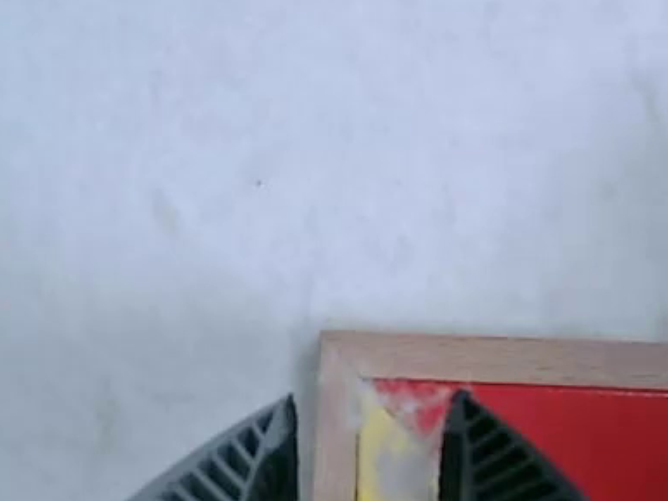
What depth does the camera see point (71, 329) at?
Close to 6.9 in.
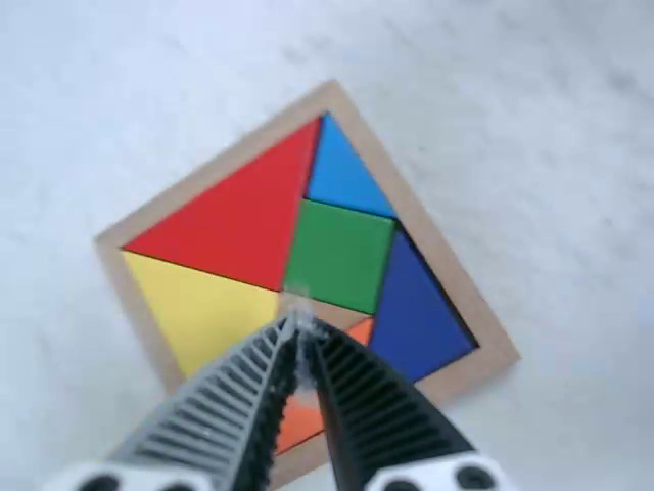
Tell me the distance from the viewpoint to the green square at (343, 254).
About 6.6 in from the camera.
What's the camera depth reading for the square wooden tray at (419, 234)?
Around 6.5 in.
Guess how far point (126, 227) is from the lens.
About 7.3 in.
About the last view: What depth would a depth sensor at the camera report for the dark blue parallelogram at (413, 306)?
Approximately 6.4 in.
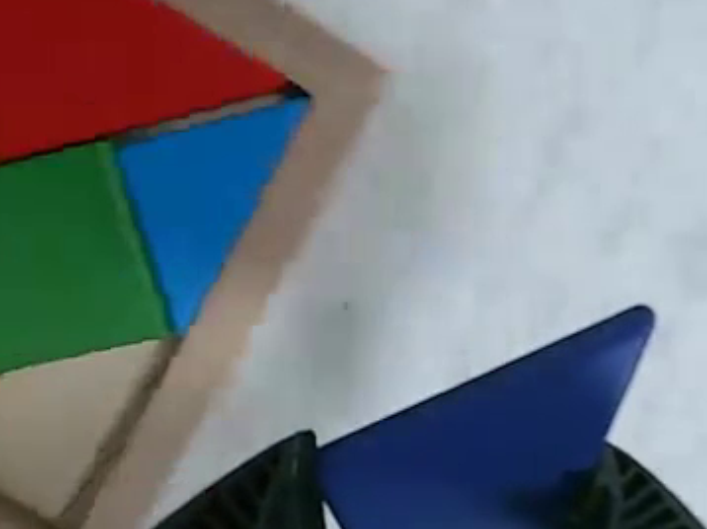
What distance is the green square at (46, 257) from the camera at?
Depth: 6.1 in.
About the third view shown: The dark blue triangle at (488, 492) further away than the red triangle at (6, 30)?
No
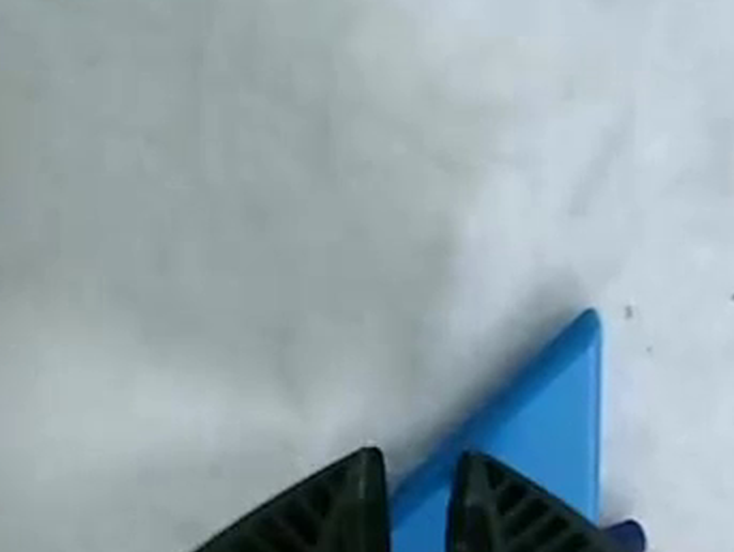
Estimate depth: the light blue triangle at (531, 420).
Depth: 4.7 in.
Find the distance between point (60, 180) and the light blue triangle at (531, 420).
Roughly 2.6 in.
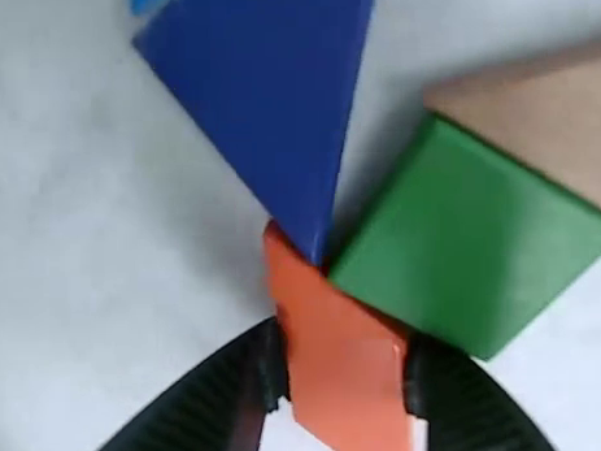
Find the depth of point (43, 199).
Roughly 4.8 in from the viewpoint.
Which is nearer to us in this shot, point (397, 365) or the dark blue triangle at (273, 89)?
The nearer one is the dark blue triangle at (273, 89).
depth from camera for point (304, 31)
3.3 in or so.
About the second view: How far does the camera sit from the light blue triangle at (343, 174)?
The camera is 6.7 in from the light blue triangle at (343, 174).
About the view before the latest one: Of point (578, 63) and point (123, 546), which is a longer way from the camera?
I'd go with point (123, 546).
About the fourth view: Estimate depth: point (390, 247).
I'd estimate 4.9 in.
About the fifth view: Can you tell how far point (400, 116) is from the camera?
I'd estimate 3.7 in.
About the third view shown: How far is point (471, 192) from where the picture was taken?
I'd say 6.1 in.
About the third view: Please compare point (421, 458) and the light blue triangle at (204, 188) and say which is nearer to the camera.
Pretty sure it's point (421, 458).
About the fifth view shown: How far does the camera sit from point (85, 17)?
Roughly 3.9 in from the viewpoint.
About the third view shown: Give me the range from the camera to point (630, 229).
Its depth is about 6.1 in.
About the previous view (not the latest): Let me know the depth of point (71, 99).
Its depth is about 4.9 in.
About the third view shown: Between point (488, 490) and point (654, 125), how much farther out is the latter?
Around 1.5 in deeper.
